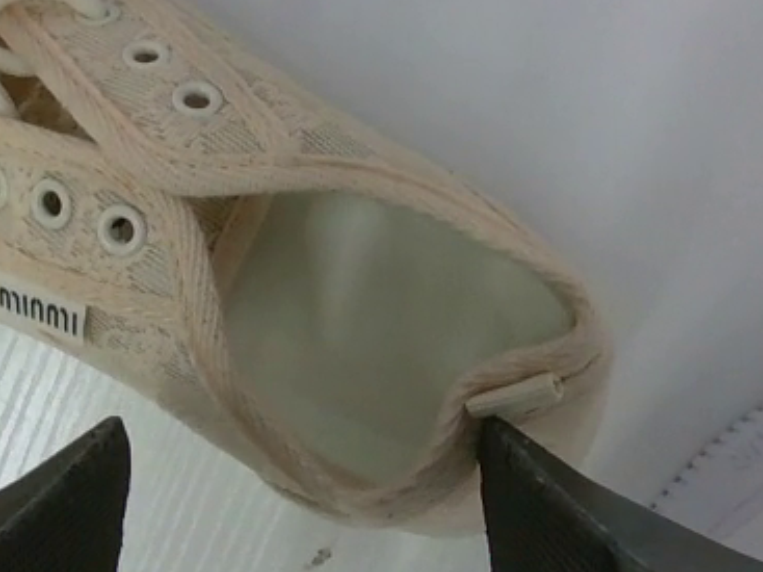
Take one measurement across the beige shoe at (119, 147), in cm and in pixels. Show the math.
Actual size ≈ 7.0 cm
Edge pixels: (10, 321), (201, 18)
Apparent size = √((201 − 10)² + (321 − 18)²) = 358 px
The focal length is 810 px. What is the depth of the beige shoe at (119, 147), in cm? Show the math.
Depth = focal length × actual size ÷ apparent size = 810 × 7.0 ÷ 358 = 15.8 cm
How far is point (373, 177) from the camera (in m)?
0.14
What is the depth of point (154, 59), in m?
0.15
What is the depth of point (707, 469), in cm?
20.6
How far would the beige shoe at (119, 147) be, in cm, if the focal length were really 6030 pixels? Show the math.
Depth = focal length × actual size ÷ apparent size = 6030 × 7.0 ÷ 358 = 117.9 cm
